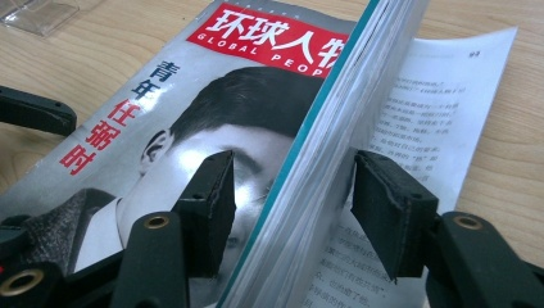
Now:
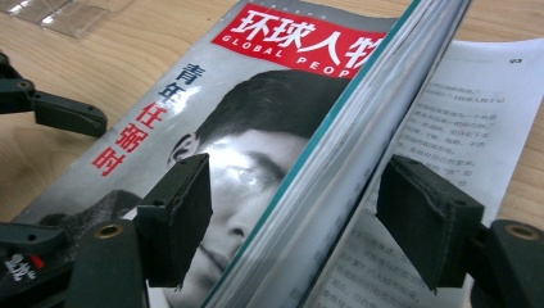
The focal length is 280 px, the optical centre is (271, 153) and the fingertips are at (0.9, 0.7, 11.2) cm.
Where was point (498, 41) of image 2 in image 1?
[457, 38]
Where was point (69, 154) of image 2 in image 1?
[35, 154]
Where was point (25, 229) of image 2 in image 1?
out of view
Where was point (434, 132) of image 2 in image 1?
[403, 124]
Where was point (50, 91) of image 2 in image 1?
[13, 87]
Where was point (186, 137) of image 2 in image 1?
[160, 134]
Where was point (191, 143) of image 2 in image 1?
[166, 139]
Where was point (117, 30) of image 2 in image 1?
[88, 28]
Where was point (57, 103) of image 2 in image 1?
[20, 98]
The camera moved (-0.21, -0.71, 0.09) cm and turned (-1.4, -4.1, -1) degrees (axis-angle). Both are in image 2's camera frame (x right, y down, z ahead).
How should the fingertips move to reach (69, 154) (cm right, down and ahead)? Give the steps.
Same point in image 1: (35, 154)
Lens distortion: small
Without the rotation = (35, 154) rotated by (1.4, 4.1, 1) degrees = (67, 144)
Disparity in y = 144 - 154 = -10 px
Pixels from centre = 144 - 153 = -9 px
Depth = (focal length * move down - pixels from centre * move ahead) / disparity = (280 * (-0.71) - (-9) * 0.09) / (-10) = (-198.8 - (-0.81)) / (-10) = -197.99 / (-10) = 19.8 cm
Right of the camera = (x - centre x) * depth / focal length = (69 - 271) * 19.8 / 280 = -14.3 cm
Down from the camera = (y - centre y) * depth / focal length = (154 - 153) * 19.8 / 280 = 0.1 cm
From the fingertips = (right, down, depth) - fingertips = (-14.3, 0.1, 19.8) - (0.9, 0.7, 11.2) = (-15.2, -0.6, 8.6) cm
Between the fingers? no
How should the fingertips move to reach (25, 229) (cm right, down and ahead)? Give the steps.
Same point in image 1: out of view, so can't triangulate
Estimated depth ~ 13.0 cm
Right of the camera ~ -11.6 cm
Down from the camera ~ 3.5 cm
From the fingertips = (right, down, depth) - fingertips = (-11.6, 3.5, 13.0) - (0.9, 0.7, 11.2) = (-12.5, 2.8, 1.8) cm
Between the fingers? no
